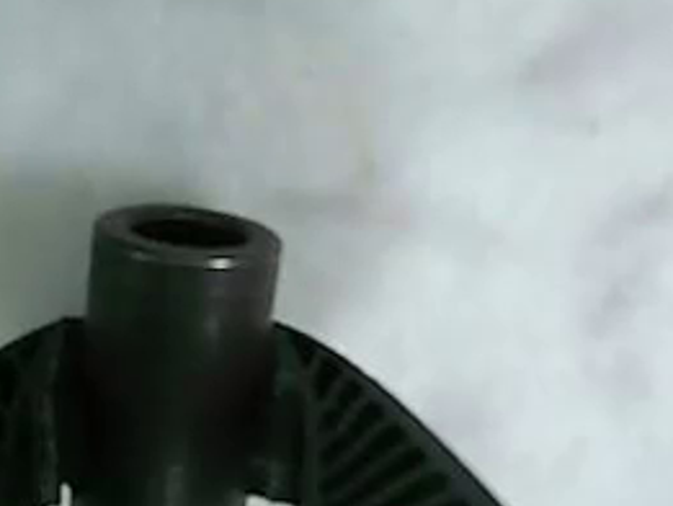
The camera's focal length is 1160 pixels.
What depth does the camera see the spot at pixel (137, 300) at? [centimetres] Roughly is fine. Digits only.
12
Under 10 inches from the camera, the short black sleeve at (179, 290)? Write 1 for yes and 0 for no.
1
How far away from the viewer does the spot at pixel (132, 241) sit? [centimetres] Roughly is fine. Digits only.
12
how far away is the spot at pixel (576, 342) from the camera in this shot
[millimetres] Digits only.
162
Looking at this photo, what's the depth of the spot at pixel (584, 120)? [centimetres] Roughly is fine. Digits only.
15
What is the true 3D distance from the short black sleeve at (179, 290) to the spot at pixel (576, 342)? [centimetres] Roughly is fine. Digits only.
7
